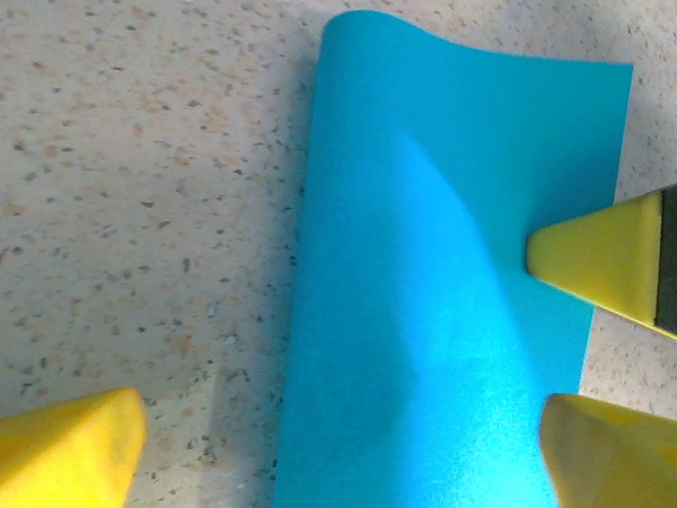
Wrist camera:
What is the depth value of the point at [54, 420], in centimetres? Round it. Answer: around 8 cm
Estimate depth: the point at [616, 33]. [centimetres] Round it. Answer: around 25 cm
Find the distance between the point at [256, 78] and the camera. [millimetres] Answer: around 156 mm
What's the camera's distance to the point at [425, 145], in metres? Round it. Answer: around 0.15 m
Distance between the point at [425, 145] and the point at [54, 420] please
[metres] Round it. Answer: around 0.12 m
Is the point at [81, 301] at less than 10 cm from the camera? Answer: nope
